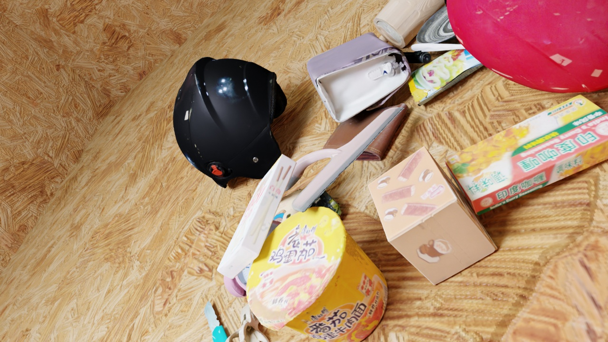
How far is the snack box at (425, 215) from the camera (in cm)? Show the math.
Endpoints: (392, 167), (460, 271)
Actual size ≈ 13.2 cm
Apparent size = sqrt((460 - 392)^2 + (271 - 167)^2) = 124 px
Focal length ≈ 440 px
Distance = focal length * actual size / apparent size = 440 * 13.2 / 124 = 46.8 cm
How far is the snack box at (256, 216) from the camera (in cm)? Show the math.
Endpoints: (288, 157), (229, 278)
Actual size ≈ 17.6 cm
Apparent size = sqrt((288 - 229)^2 + (278 - 157)^2) = 135 px
Distance = focal length * actual size / apparent size = 440 * 17.6 / 135 = 57.4 cm
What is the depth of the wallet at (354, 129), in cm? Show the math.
Endpoints: (323, 148), (408, 108)
Actual size ≈ 15.1 cm
Apparent size = sqrt((408 - 323)^2 + (148 - 108)^2) = 94 px
Distance = focal length * actual size / apparent size = 440 * 15.1 / 94 = 70.7 cm
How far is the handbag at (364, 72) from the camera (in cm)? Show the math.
Endpoints: (318, 93), (404, 55)
Actual size ≈ 16.1 cm
Apparent size = sqrt((404 - 318)^2 + (93 - 55)^2) = 94 px
Distance = focal length * actual size / apparent size = 440 * 16.1 / 94 = 75.4 cm
